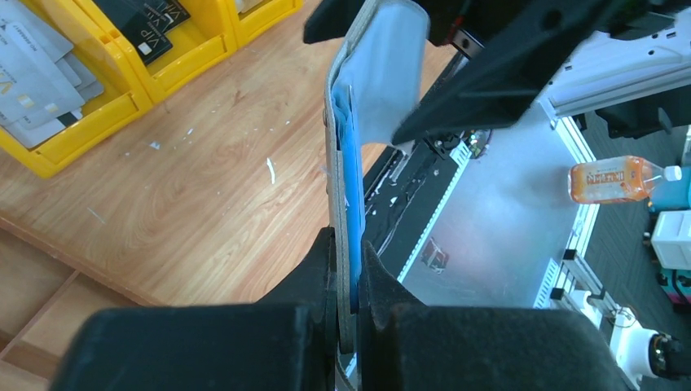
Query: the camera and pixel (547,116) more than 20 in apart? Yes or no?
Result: Yes
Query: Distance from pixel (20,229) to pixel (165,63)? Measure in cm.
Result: Best guess: 21.6 cm.
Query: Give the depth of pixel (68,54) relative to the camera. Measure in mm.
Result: About 341 mm from the camera.
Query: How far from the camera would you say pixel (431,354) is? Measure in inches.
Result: Pixel (431,354) sits about 1.2 in away.
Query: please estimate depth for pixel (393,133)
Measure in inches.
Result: It's about 6.6 in away.
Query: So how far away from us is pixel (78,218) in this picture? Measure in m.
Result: Estimated at 0.348 m.
